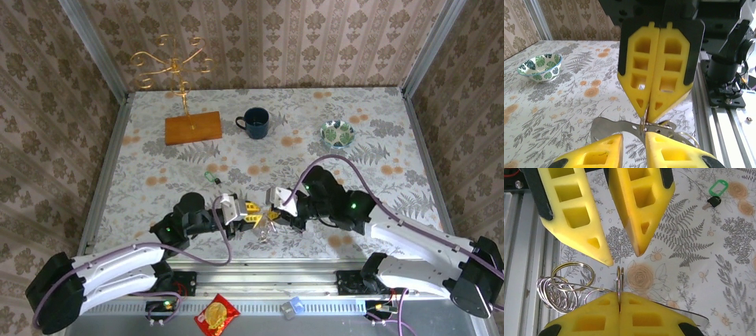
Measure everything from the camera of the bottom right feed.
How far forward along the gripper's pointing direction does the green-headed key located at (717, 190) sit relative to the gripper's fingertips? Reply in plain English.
The fingertips would draw even with the green-headed key located at (717, 190) after a forward move of 273 millimetres.
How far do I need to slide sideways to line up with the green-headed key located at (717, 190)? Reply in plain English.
Centering the tool tip on the green-headed key located at (717, 190) calls for a sideways translation of 186 millimetres to the right.
